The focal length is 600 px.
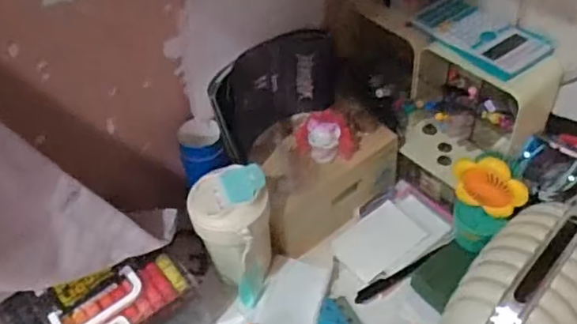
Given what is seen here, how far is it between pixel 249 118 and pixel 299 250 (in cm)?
17.7

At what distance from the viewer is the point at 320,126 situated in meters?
0.73

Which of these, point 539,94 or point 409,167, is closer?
point 539,94

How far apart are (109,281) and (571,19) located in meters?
0.58

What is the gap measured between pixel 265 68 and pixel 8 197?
1.140ft

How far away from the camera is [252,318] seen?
0.72 metres

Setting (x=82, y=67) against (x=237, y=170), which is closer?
(x=82, y=67)

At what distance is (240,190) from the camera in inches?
26.23

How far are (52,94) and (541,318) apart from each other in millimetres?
516

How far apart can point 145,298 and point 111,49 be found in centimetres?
26.6

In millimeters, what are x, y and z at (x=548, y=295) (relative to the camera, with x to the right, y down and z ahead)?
(241, 123, 559)

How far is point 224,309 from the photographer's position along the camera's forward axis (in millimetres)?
733

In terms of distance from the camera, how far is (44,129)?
0.61 meters

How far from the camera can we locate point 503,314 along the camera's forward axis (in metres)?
0.57

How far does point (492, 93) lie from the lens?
2.201 ft

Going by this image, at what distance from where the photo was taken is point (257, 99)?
29.95 inches

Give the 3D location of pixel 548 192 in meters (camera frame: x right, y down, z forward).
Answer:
(0.305, 0.036, 0.708)

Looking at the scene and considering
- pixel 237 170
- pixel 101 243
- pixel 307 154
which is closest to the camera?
pixel 101 243

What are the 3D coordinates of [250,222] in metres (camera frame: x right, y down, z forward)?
(-0.040, 0.065, 0.649)

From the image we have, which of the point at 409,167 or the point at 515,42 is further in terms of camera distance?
the point at 409,167

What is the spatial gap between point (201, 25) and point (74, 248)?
282mm

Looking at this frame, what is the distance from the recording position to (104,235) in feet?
1.93

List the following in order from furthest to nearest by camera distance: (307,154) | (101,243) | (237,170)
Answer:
1. (307,154)
2. (237,170)
3. (101,243)
